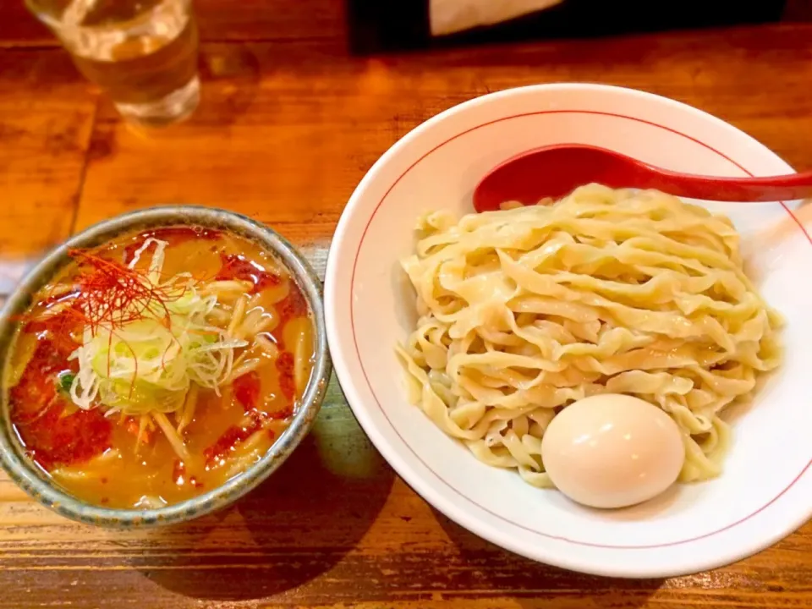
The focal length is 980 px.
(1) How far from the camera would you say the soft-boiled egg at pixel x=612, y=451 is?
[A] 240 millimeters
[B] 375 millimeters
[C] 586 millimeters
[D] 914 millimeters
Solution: B
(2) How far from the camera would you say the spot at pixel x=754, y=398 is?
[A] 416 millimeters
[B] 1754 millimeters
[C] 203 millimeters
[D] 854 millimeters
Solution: A
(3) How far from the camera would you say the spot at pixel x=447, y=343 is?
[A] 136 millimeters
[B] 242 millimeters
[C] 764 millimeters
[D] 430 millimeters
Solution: D
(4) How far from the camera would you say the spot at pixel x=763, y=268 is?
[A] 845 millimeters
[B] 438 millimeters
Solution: B
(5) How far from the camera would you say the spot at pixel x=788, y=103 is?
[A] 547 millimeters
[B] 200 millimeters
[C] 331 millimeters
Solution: A
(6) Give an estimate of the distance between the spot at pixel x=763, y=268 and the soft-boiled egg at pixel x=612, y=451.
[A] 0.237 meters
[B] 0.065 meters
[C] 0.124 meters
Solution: C
